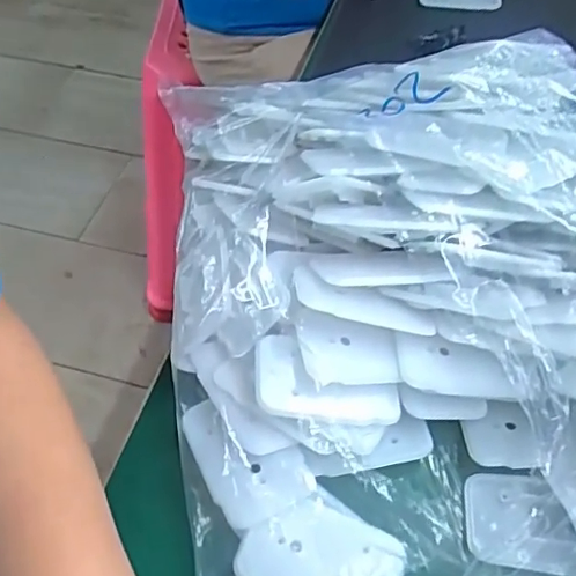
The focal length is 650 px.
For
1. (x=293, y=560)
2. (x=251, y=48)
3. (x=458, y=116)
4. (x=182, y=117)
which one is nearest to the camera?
(x=293, y=560)

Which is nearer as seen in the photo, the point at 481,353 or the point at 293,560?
the point at 293,560

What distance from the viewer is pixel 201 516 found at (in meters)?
0.296

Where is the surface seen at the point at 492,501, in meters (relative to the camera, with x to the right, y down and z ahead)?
(0.096, 0.100, 0.304)

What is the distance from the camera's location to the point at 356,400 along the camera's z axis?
29.9 centimetres

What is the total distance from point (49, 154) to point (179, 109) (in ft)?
4.210

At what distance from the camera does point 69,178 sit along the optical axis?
1.577 metres

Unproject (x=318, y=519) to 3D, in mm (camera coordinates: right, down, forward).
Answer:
(14, 104, 286)

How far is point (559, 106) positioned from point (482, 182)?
0.254 feet

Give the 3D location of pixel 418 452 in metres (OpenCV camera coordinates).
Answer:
(0.062, 0.079, 0.310)

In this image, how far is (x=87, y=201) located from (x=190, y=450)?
4.302 ft

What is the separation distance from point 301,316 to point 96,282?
1.115 m

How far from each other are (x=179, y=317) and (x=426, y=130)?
160mm

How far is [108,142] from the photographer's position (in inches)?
62.26

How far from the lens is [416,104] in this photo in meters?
0.352

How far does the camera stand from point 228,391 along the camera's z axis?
0.311 m

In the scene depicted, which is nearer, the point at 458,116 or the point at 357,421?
the point at 357,421

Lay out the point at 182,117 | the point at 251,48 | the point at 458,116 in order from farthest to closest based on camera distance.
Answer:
1. the point at 251,48
2. the point at 182,117
3. the point at 458,116

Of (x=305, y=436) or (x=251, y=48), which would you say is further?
(x=251, y=48)

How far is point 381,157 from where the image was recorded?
335 mm

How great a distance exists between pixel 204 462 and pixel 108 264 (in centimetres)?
112.1

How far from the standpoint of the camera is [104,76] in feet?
5.824

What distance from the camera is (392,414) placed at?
0.992ft
